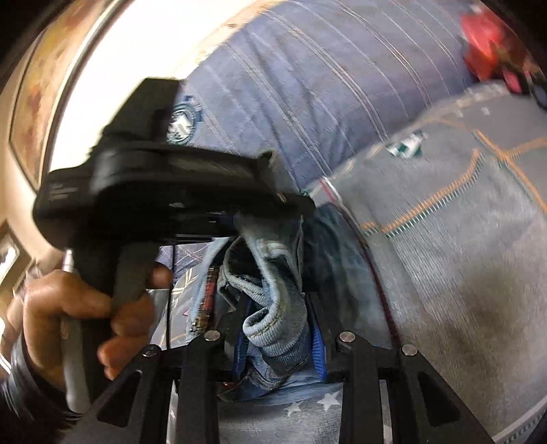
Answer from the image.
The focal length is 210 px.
- If I drew a straight line from point <137, 204> to point <263, 321>, how long would it be (cm)? No need to be exact.
- 8 centimeters
- Can you tell how far point <192, 260> is from the camera (cm)? No need to be exact.
- 60 centimeters
- So how far away from us is point <377, 230> in this picture (cm)? No need to be exact.
- 19 centimeters
- For point <396, 279> and point <372, 167>, which is farther from the camera?
- point <372, 167>
- distance from point <283, 294> to point <192, 260> (cm)? No need to be exact.
- 57 centimeters
- Am I right that point <283, 294> is closer to the camera than point <137, 204>, or not?
- no
